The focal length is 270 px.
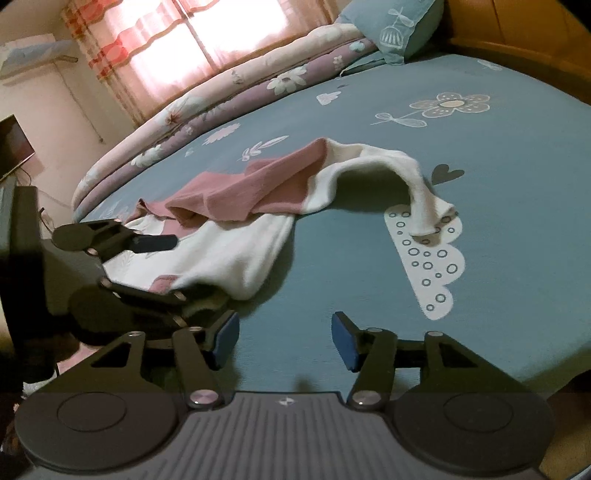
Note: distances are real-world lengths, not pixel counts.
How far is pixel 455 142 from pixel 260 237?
0.931 ft

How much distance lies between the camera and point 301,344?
204 millimetres

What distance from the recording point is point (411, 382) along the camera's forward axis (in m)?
0.142

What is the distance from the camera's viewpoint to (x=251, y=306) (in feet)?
0.829

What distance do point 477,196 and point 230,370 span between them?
0.924 feet

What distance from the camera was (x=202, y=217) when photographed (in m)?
0.425

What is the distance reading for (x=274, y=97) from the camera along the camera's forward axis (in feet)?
3.016

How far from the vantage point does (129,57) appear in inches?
70.00

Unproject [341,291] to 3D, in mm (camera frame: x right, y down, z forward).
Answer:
(45, 31, 224)

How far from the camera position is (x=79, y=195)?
4.023 feet

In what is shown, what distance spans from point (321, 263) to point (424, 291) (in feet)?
0.331

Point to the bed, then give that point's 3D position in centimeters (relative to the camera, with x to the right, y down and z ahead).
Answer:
(517, 206), at (21.8, -4.5, 19.0)

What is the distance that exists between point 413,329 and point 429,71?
2.420ft

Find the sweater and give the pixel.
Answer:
[236,236]

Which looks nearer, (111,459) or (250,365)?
(111,459)

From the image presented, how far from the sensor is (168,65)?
190.5 cm

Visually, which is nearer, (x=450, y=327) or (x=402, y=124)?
(x=450, y=327)

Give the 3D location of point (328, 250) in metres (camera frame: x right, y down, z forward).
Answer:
(0.040, -0.004, 0.264)

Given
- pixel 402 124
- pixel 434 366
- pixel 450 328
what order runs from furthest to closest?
pixel 402 124, pixel 450 328, pixel 434 366
